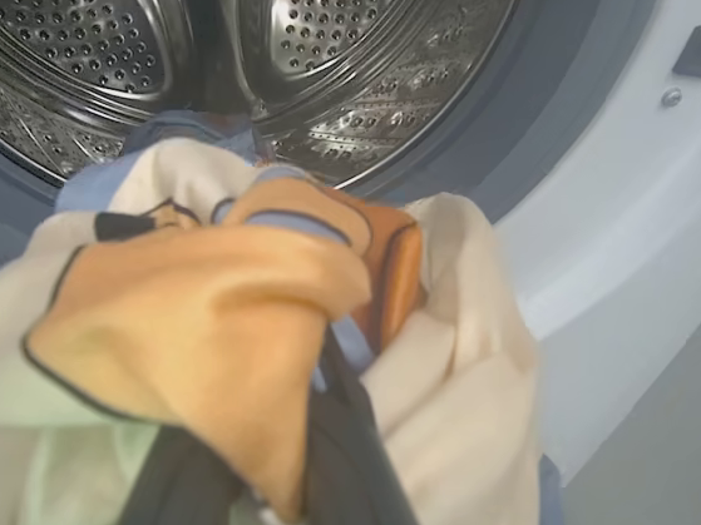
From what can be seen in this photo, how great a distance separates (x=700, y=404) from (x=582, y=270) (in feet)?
1.735

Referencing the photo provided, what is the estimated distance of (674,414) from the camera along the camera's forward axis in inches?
28.85

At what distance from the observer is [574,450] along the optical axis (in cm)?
45.3

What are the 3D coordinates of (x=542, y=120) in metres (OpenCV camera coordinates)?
(0.083, -0.061, 0.269)

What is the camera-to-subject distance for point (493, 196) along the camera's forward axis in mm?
292

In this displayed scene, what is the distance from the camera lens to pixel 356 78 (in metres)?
0.582

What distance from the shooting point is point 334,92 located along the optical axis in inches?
23.23

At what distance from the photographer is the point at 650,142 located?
0.962 feet

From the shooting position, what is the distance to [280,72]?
57.4 cm

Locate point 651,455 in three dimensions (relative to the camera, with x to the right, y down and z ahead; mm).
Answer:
(308, 197, 679)

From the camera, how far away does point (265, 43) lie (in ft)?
1.814

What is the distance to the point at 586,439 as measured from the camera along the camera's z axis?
0.446 m

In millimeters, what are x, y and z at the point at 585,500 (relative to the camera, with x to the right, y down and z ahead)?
(218, 222, 619)
